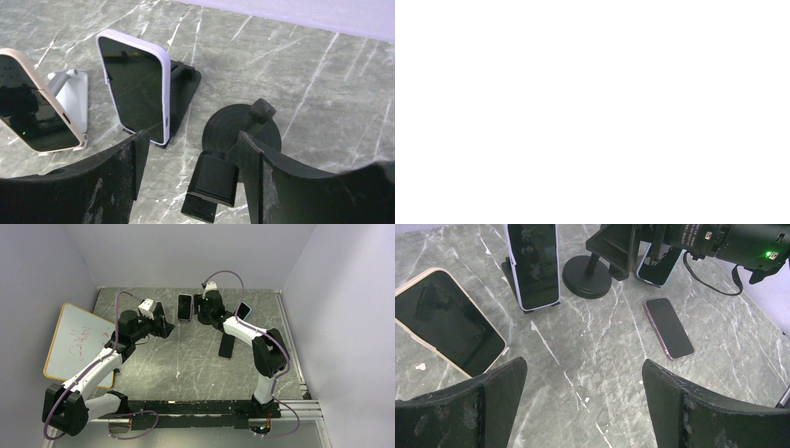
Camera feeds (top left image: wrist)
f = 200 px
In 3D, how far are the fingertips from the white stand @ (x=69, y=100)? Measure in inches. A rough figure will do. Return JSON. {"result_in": 11}
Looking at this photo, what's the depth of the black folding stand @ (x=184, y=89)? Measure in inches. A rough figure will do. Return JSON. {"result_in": 13}
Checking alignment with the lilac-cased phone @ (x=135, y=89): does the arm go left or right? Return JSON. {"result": "left"}
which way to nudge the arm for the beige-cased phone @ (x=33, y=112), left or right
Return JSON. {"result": "left"}
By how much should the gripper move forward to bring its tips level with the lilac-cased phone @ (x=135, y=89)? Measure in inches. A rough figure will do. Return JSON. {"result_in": 3}
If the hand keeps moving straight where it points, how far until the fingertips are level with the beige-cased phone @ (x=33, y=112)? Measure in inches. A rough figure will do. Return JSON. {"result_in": 3}
